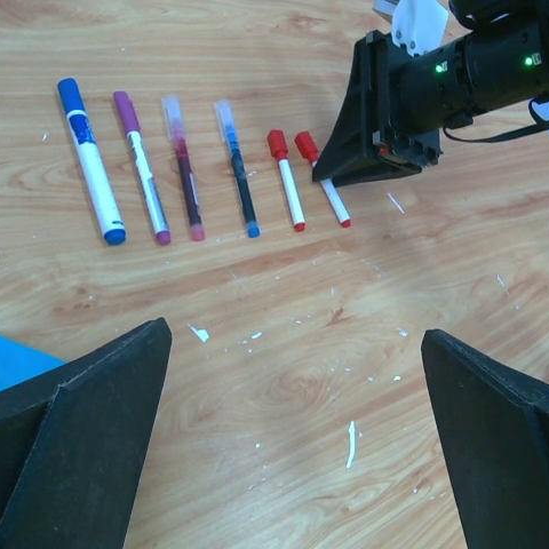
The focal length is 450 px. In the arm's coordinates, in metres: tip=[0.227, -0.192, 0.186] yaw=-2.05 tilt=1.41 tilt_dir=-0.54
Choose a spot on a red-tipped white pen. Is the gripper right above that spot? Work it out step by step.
Red-tipped white pen: at (278, 143)
Where the gripper would land: (187, 429)
Offset right in the image ≈ 0.042 m
Offset up in the image ≈ 0.258 m
Image right, in the arm's axes = (cos(yaw), sin(yaw)) = (cos(-2.05), sin(-2.05)) = (-0.461, -0.887)
Image up, in the arm's axes = (-sin(yaw), cos(yaw)) = (0.887, -0.461)
Move = offset right × image right + offset up × image up = 0.042 × (-0.461, -0.887) + 0.258 × (0.887, -0.461) = (0.209, -0.156) m
New position = tip + move = (0.227, -0.192) + (0.209, -0.156) = (0.436, -0.348) m
Distance to move = √(0.209² + (-0.156)²) = 0.261 m
Lined up (within 0.02 m)? 0.261 ≥ 0.02, so no
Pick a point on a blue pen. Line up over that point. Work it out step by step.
Blue pen: at (224, 113)
Where the gripper would land: (187, 429)
Offset right in the image ≈ -0.011 m (measured in the arm's xy plane; from this camera angle, the point appears right of the landing spot)
Offset up in the image ≈ 0.277 m
Image right, in the arm's axes = (cos(yaw), sin(yaw)) = (cos(-2.05), sin(-2.05)) = (-0.461, -0.887)
Image up, in the arm's axes = (-sin(yaw), cos(yaw)) = (0.887, -0.461)
Move = offset right × image right + offset up × image up = -0.011 × (-0.461, -0.887) + 0.277 × (0.887, -0.461) = (0.251, -0.118) m
New position = tip + move = (0.227, -0.192) + (0.251, -0.118) = (0.478, -0.310) m
Distance to move = √(0.251² + (-0.118)²) = 0.277 m
Lined up before moving (within 0.02 m)? 0.277 ≥ 0.02, so no
